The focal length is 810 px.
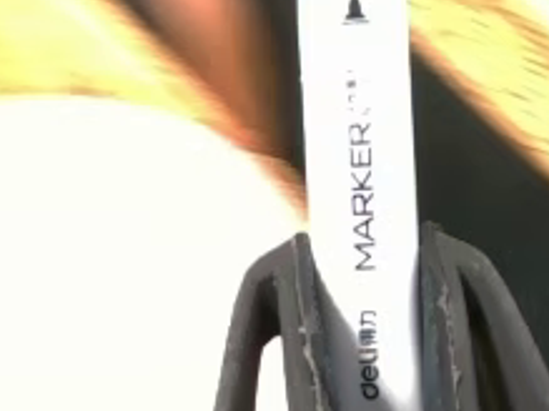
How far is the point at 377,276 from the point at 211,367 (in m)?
0.15

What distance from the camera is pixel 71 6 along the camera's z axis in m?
0.28

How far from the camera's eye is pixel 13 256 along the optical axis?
263 mm

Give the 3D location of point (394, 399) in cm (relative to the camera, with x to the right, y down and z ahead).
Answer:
(1.6, 2.5, 10.3)

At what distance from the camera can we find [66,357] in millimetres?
265

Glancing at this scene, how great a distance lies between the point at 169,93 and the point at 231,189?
4.0 centimetres

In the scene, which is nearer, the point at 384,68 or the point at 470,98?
the point at 384,68

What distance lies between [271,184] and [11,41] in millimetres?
173

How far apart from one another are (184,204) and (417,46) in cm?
13.3

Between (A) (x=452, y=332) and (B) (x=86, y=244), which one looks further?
(B) (x=86, y=244)

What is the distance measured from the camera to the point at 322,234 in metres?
0.11

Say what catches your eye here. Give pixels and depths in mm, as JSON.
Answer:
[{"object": "marker", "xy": [362, 271], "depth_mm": 106}, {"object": "pink bowl", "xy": [11, 397], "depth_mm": 261}]

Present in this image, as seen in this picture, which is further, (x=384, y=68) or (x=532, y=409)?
(x=384, y=68)

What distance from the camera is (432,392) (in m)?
0.09

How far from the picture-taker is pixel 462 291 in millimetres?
102

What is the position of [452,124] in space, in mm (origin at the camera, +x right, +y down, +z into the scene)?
(68, -31, 313)

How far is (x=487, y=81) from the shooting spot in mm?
304

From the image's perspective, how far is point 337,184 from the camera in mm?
109
